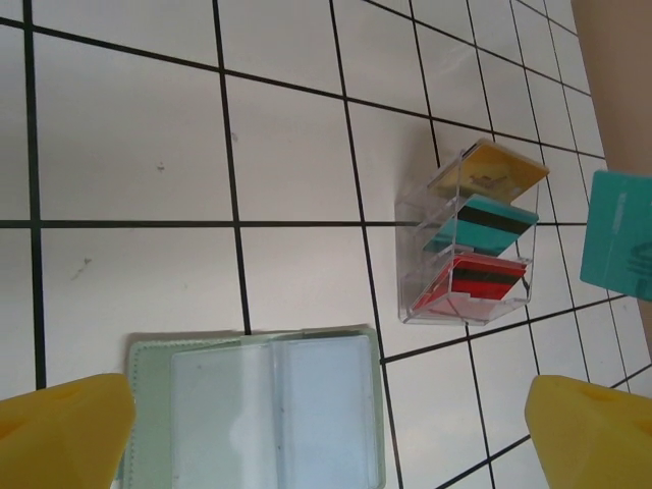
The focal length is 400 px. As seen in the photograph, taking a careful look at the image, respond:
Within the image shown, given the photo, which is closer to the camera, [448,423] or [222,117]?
[222,117]

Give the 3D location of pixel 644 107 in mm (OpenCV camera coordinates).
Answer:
(480, -209, 599)

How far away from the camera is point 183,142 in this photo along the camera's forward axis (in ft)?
0.760

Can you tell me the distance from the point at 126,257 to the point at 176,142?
7.2cm

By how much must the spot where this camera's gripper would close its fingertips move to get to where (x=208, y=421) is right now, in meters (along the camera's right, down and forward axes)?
(-0.062, 0.057, 0.115)

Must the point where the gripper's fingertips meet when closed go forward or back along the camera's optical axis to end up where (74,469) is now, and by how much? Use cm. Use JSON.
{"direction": "back", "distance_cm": 1.9}

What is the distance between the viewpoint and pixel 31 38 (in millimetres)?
197

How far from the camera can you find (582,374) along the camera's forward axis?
0.441 metres

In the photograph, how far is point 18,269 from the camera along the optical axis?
17.8 cm

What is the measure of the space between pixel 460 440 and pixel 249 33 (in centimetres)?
34.0

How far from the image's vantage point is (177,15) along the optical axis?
0.798ft

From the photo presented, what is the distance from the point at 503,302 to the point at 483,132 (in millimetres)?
190

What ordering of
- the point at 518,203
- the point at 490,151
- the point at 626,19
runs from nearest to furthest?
the point at 490,151 → the point at 518,203 → the point at 626,19

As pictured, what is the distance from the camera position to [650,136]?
1.944ft

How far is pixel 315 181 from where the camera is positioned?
0.280 m

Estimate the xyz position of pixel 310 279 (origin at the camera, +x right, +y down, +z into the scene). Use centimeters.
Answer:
(-0.9, 2.1, 26.4)

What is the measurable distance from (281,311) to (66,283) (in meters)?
0.115

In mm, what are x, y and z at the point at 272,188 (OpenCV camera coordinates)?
(-33, -37, 260)

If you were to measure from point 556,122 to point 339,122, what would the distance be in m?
0.370

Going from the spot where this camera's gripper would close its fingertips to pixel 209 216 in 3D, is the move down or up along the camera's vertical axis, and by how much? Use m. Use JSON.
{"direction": "up", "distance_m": 0.052}

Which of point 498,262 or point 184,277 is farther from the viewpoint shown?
point 498,262

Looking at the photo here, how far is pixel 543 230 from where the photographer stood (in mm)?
448

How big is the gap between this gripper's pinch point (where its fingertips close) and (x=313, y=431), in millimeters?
167

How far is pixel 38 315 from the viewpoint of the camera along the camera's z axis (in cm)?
17.9

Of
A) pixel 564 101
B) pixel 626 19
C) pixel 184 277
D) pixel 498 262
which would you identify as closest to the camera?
pixel 184 277

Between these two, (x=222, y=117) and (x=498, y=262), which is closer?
(x=222, y=117)
